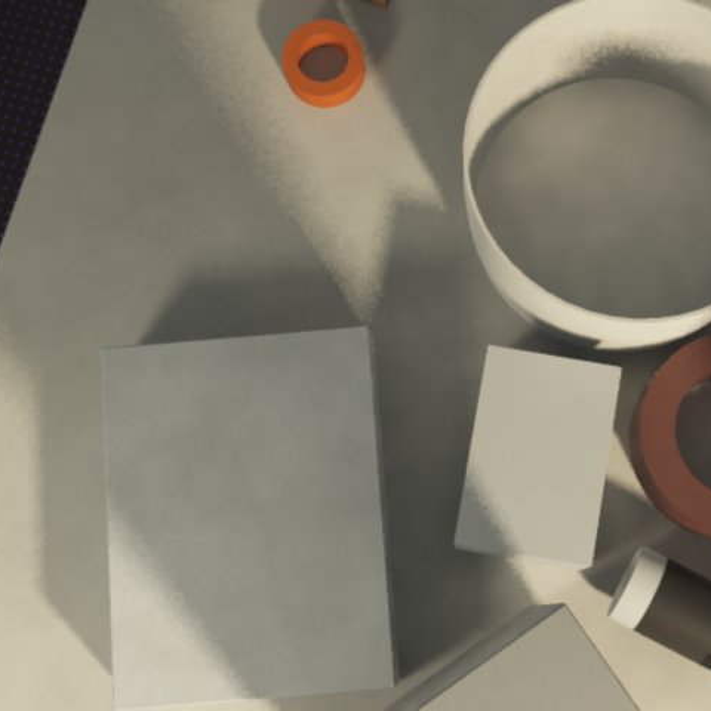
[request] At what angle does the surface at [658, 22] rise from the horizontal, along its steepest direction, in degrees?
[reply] 89
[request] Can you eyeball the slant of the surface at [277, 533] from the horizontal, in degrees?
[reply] 0
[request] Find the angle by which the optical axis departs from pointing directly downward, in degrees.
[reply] 12
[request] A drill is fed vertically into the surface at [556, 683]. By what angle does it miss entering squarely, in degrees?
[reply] 0
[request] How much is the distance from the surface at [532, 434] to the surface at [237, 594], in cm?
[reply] 18
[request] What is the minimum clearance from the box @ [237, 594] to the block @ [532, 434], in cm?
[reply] 4
